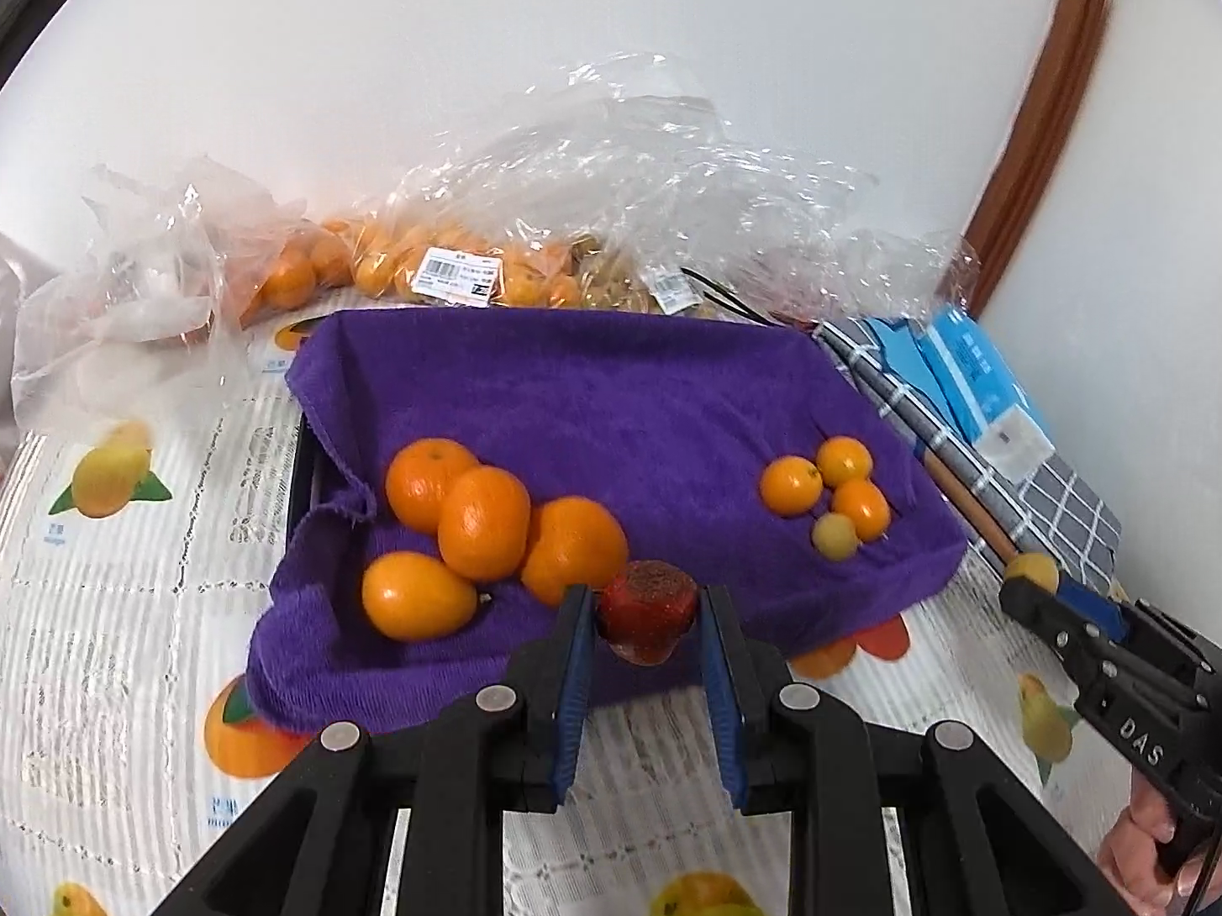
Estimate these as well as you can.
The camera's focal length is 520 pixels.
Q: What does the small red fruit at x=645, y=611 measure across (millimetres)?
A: Around 20 mm across.
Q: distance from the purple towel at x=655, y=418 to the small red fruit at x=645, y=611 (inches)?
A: That's roughly 7.9 in.
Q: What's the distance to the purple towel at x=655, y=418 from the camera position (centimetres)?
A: I'd say 30.1 cm.
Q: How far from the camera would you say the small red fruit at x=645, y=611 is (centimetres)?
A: I'd say 11.1 cm.
